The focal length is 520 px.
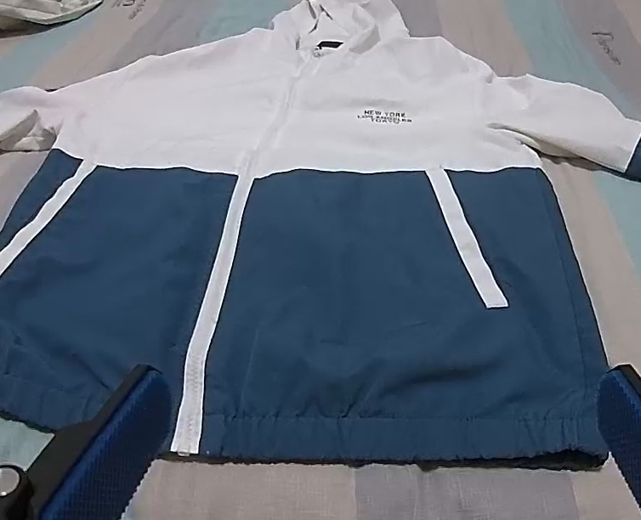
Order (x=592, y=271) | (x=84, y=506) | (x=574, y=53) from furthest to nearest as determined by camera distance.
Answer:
(x=574, y=53), (x=592, y=271), (x=84, y=506)

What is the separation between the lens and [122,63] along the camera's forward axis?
0.81 meters

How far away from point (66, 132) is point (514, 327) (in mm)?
517

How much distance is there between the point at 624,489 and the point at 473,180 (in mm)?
317

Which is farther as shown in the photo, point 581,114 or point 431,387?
point 581,114

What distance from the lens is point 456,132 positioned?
1.848 feet

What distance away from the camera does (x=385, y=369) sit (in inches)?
13.33

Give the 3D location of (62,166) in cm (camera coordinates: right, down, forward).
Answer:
(-28.2, -9.5, 51.9)

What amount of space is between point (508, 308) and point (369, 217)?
0.14 metres

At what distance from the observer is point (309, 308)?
1.283ft

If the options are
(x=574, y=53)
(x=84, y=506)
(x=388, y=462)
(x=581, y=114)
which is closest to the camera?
(x=84, y=506)

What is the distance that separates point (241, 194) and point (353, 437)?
25.5 centimetres

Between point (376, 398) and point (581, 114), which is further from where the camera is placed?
point (581, 114)

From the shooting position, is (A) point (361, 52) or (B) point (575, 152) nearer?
(B) point (575, 152)

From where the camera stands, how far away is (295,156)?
0.53 m

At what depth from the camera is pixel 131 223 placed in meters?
0.46

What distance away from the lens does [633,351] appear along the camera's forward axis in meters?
0.36

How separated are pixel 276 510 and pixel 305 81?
54.9 centimetres

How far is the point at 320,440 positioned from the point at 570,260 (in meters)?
0.26

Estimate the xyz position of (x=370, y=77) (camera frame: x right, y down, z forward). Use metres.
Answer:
(0.064, -0.247, 0.686)

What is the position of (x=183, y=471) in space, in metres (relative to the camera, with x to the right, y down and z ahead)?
(-0.092, 0.137, 0.316)

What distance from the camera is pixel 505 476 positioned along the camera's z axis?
30.5 centimetres

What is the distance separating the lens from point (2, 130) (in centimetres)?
59.6
